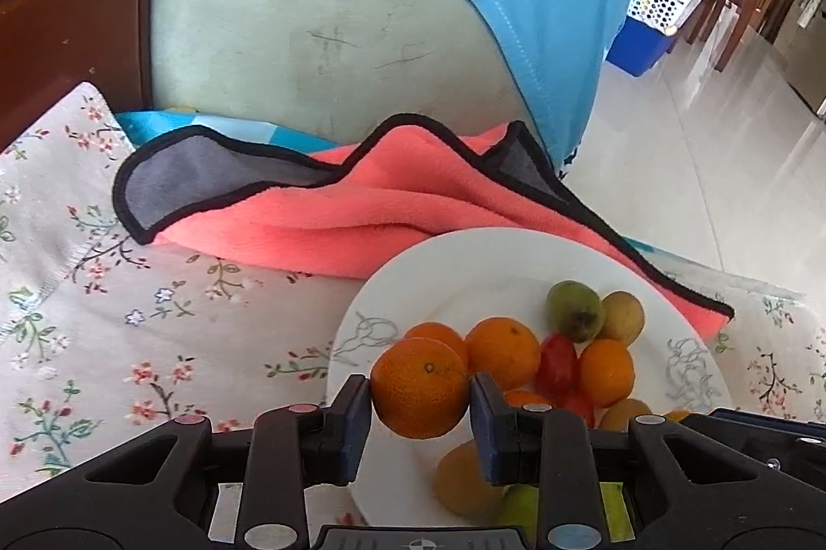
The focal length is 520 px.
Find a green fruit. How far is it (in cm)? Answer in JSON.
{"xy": [575, 312], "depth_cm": 23.7}
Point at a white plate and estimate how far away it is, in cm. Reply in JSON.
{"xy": [463, 278], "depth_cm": 25.8}
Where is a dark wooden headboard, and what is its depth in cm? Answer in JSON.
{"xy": [31, 11], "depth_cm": 18.9}
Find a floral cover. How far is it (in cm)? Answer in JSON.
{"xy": [31, 337], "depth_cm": 18.7}
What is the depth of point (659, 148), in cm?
123.9
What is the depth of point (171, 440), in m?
0.088
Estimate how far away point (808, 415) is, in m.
0.269
